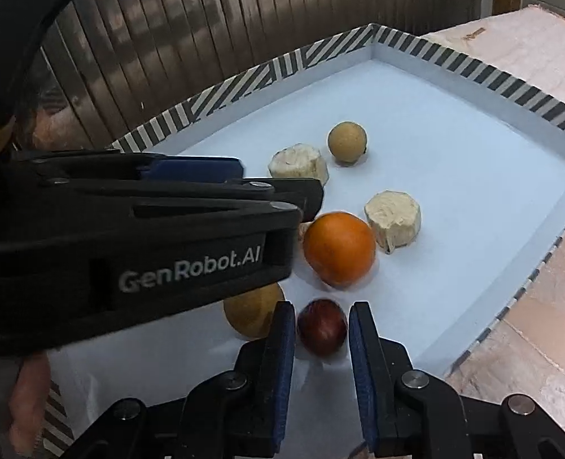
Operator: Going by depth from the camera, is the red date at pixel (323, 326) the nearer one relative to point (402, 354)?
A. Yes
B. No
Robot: B
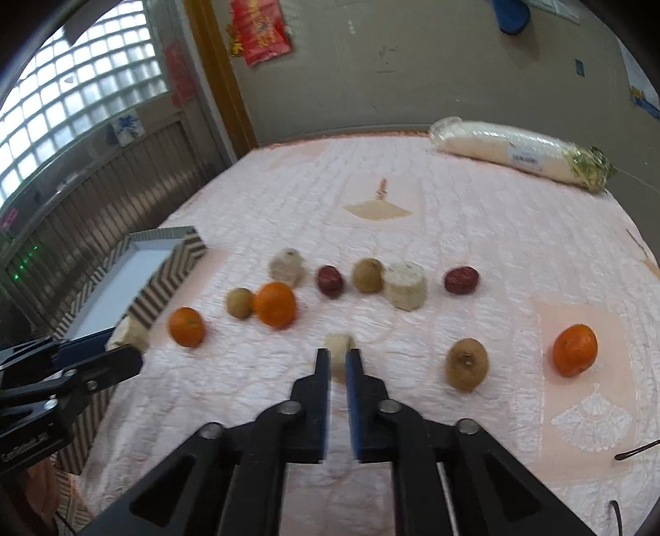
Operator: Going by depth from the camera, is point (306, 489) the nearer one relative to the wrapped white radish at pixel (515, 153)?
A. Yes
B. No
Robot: A
